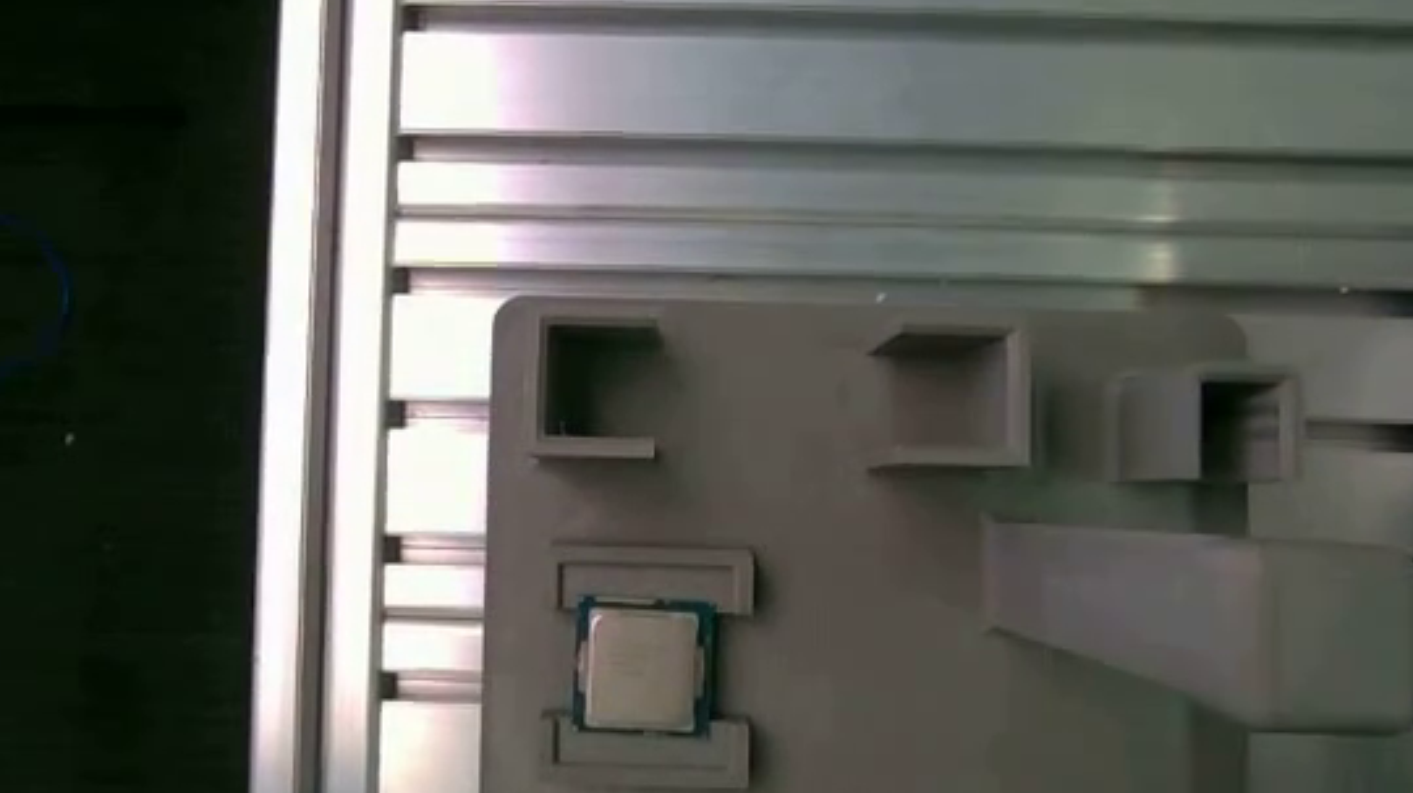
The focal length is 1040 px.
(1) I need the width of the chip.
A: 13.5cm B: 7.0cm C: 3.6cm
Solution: C
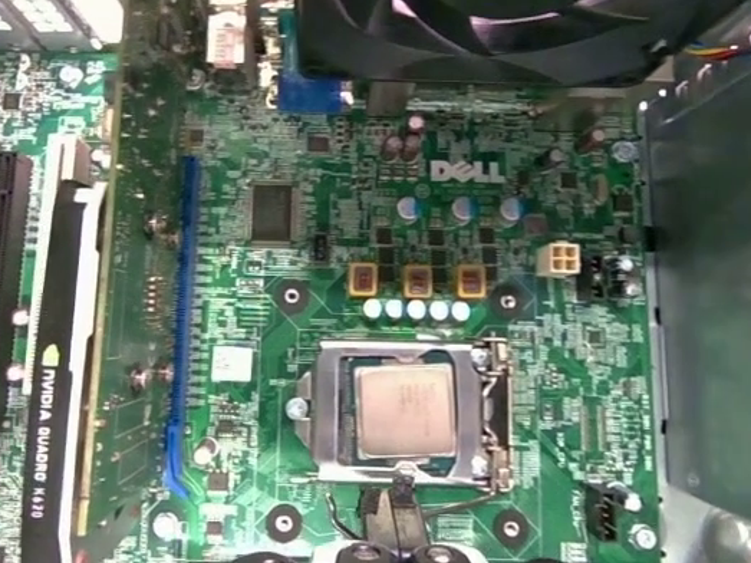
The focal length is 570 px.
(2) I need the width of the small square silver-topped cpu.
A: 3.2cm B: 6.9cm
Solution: A
